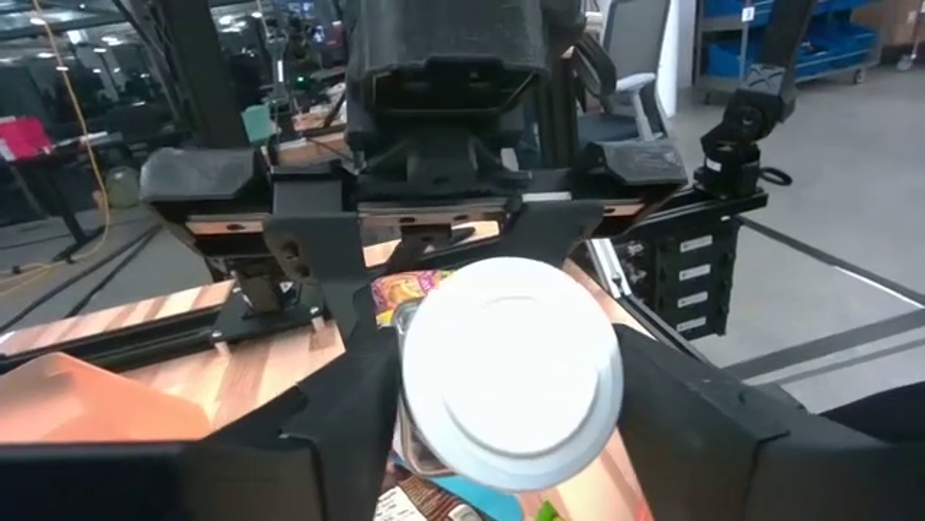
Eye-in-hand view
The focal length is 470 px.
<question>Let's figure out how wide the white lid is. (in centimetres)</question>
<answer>Around 4.4 centimeters</answer>
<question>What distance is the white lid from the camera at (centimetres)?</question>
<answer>Around 9.1 centimeters</answer>
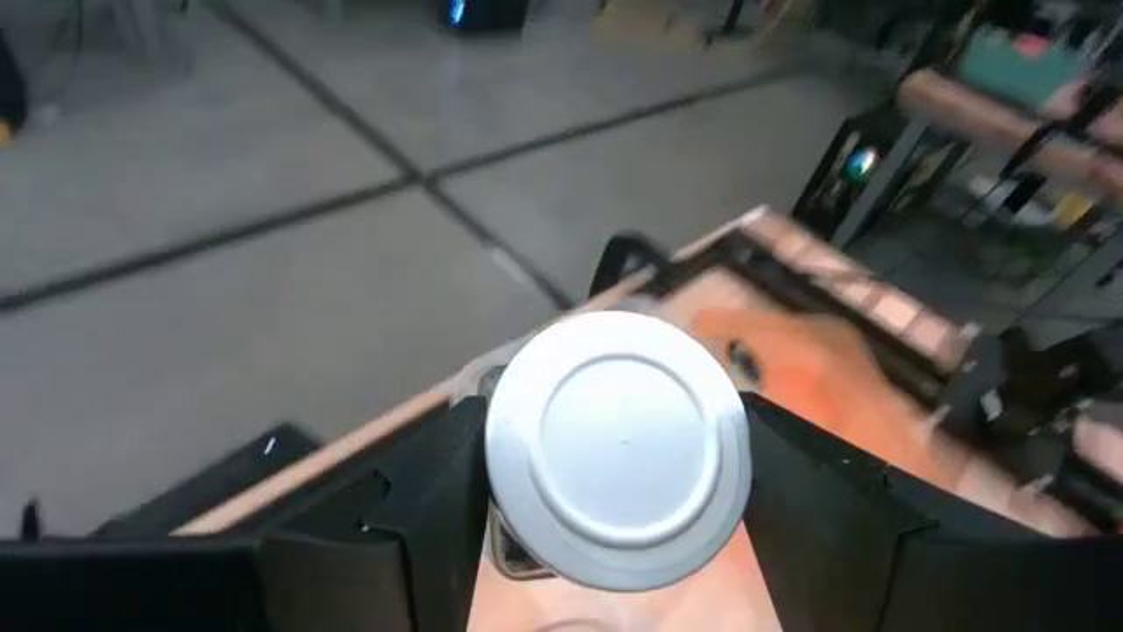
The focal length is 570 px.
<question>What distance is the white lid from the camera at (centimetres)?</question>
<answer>Around 9.0 centimeters</answer>
